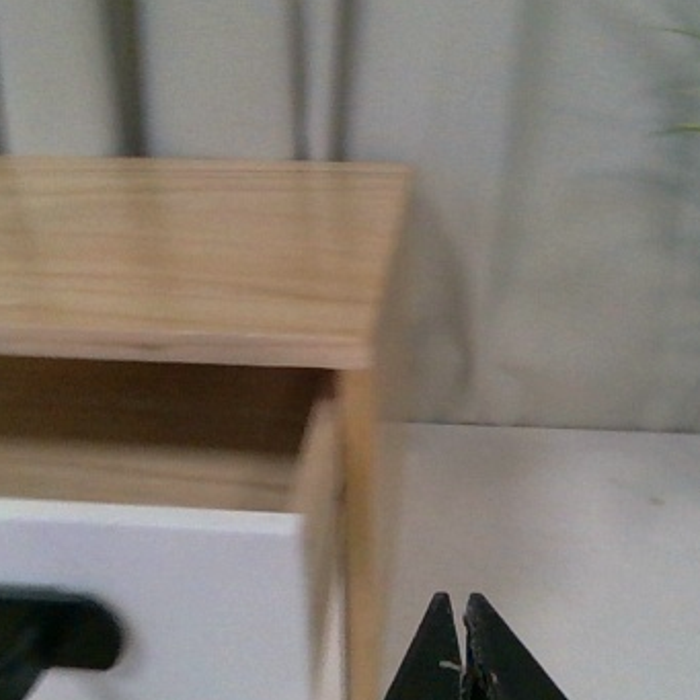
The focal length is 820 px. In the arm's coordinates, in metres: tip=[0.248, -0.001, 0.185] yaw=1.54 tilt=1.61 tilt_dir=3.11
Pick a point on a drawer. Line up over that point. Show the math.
Drawer: at (185, 594)
Going straight down, the gripper lands at: (434, 612)
Error right in the picture ≈ -0.060 m
Error up in the picture ≈ 0.097 m
Picture right, in the arm's axes = (cos(yaw), sin(yaw)) = (cos(1.54), sin(1.54)) = (0.031, 1.000)
Picture up, in the arm's axes = (-sin(yaw), cos(yaw)) = (-1.000, 0.031)
Move = error right * picture right + error up * picture up = -0.060 * (0.031, 1.000) + 0.097 * (-1.000, 0.031) = (-0.099, -0.057) m
Goal = tip + move = (0.248, -0.001) + (-0.099, -0.057) = (0.149, -0.058) m
Distance to move = sqrt((-0.099)^2 + (-0.057)^2) = 0.114 m
Lined up before moving (within 0.02 m)? 0.114 >= 0.02, so no
